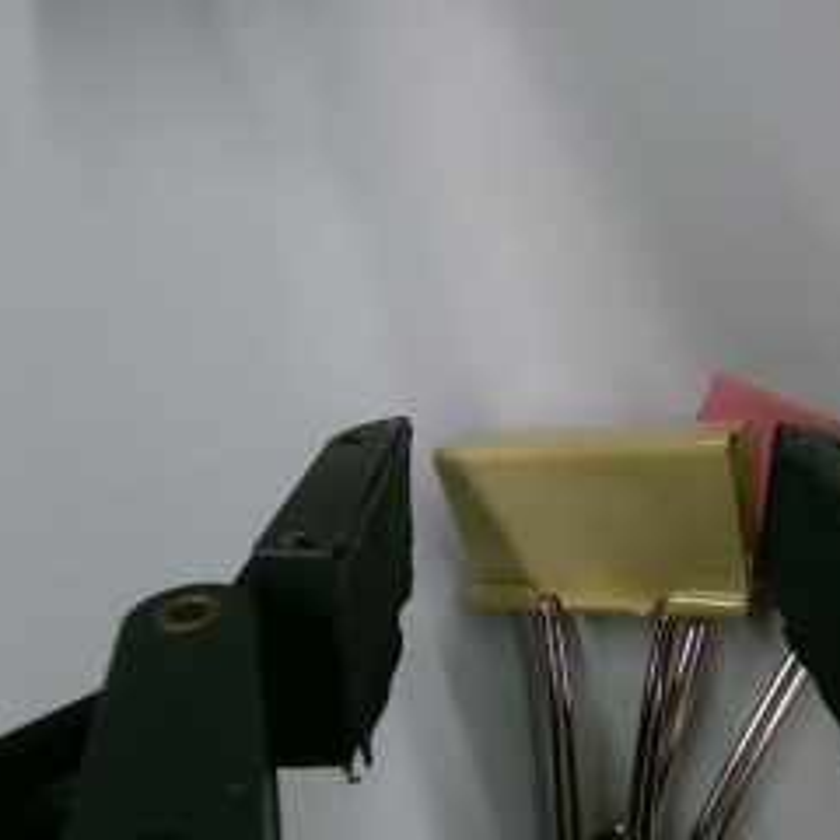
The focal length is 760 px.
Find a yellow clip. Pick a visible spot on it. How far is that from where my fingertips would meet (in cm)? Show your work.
Where the fingertips would meet: pixel (573, 464), depth: about 11.2 cm
Yellow clip: pixel (600, 512), depth: about 8.7 cm
Forward = object depth - fingertip depth = 8.7 - 11.2 = -2.5 cm
Right of the fingertips: about 0.1 cm
Down from the fingertips: about 0.4 cm
Total distance = sqrt(forward^2 + right^2 + down^2) = sqrt((-2.5)^2 + 0.1^2 + 0.4^2) = 2.5 cm
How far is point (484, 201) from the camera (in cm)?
15.3
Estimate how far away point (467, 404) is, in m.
0.14
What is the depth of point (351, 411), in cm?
13.6
